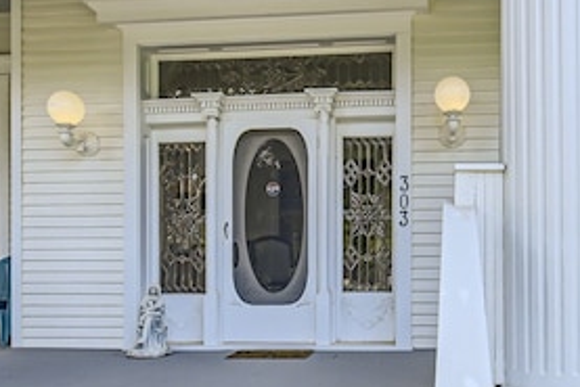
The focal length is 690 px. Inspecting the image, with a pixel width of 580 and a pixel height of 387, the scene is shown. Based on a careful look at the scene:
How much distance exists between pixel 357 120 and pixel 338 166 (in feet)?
1.37

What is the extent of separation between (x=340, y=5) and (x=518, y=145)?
10.5 ft

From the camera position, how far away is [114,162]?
629 cm

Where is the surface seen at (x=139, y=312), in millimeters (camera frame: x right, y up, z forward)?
(-1232, -1016, 6007)

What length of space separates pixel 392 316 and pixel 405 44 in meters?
2.24

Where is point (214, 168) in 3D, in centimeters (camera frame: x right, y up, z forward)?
(-60, 20, 603)

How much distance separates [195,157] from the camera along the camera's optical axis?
619 cm

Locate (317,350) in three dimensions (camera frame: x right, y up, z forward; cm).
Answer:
(23, -128, 553)

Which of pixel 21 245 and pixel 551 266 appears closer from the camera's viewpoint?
pixel 551 266

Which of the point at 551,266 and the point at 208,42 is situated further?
the point at 208,42

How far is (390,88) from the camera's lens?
5759mm

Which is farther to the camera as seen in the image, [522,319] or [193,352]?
[193,352]

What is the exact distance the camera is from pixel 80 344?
20.4ft

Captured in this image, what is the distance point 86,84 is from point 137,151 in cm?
77

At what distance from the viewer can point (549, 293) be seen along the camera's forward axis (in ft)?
9.07

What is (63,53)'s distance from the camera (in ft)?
21.4

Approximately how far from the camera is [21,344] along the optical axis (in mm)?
6299

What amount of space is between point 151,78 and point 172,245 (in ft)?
4.87

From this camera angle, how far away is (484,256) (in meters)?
3.05

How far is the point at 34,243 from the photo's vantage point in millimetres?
6391

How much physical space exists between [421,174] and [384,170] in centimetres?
33
